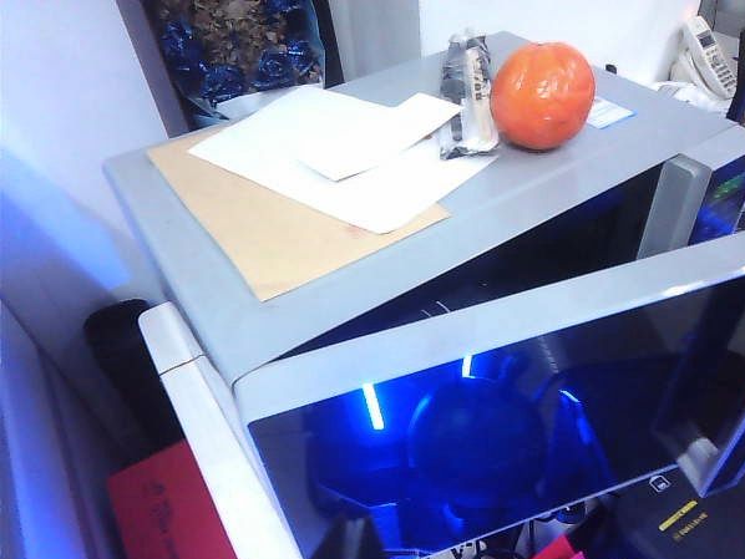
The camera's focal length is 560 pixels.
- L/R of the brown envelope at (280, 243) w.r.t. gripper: Left
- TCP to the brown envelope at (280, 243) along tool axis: 28 centimeters
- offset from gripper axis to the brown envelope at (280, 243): Left: 8 centimeters / down: 7 centimeters
